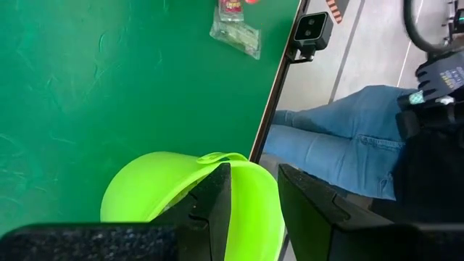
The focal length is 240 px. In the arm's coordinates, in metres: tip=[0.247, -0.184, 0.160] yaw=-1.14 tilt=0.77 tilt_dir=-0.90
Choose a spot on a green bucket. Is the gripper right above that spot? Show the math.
Green bucket: at (155, 178)
Where the gripper would land: (130, 131)
Gap right in the picture ≈ -0.009 m, after correcting for the viewing angle (in raw pixels, the point is right of the landing spot)
Gap up in the picture ≈ -0.025 m
Picture right, in the arm's axes = (cos(yaw), sin(yaw)) = (cos(-1.14), sin(-1.14)) = (0.418, -0.909)
Picture up, in the arm's axes = (-sin(yaw), cos(yaw)) = (0.909, 0.418)
Move = gap right × picture right + gap up × picture up = -0.009 × (0.418, -0.909) + (-0.025) × (0.909, 0.418) = (-0.026, -0.002) m
New position = tip + move = (0.247, -0.184) + (-0.026, -0.002) = (0.221, -0.186) m
Length of the move = √((-0.026)² + (-0.002)²) = 0.026 m
Lined up (within 0.02 m)? 0.026 ≥ 0.02, so no
